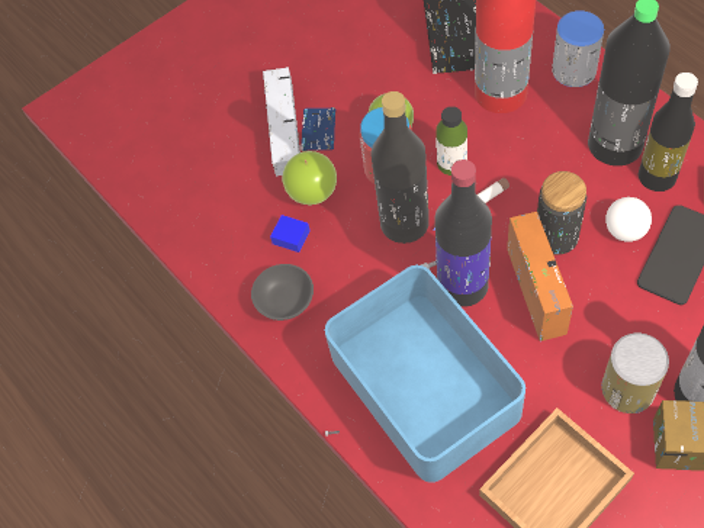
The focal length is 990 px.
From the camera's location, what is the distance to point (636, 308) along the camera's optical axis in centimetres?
142.1

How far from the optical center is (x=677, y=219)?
58.12 inches

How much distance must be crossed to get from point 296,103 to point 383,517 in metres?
0.989

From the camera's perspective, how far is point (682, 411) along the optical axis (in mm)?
1263

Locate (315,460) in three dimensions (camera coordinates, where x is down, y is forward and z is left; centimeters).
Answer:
(44.6, 225.9, 8.2)

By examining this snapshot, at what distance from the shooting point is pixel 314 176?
1.500 meters

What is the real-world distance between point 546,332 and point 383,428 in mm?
266

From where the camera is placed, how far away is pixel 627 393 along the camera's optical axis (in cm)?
128.6

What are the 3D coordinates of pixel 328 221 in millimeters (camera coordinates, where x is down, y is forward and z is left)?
(-67, 1543, 36)

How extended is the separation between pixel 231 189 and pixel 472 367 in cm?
49.0

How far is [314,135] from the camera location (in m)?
1.626

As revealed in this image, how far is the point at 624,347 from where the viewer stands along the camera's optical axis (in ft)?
4.186

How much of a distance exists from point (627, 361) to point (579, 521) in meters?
0.217

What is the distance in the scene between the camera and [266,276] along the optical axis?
4.861 ft

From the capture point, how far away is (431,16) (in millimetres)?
1677

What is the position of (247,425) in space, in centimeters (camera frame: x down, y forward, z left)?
(37.6, 231.6, 24.2)

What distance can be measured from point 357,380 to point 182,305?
124.1 cm
